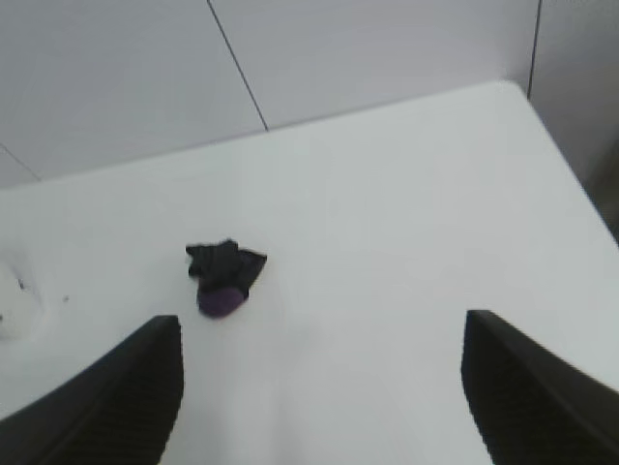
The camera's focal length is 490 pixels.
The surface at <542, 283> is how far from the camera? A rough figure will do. approximately 18 in
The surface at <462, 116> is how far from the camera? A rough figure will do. approximately 24 in
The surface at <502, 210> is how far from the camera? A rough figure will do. approximately 20 in
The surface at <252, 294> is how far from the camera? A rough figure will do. approximately 21 in
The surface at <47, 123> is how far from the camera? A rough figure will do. approximately 26 in
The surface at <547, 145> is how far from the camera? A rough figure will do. approximately 22 in
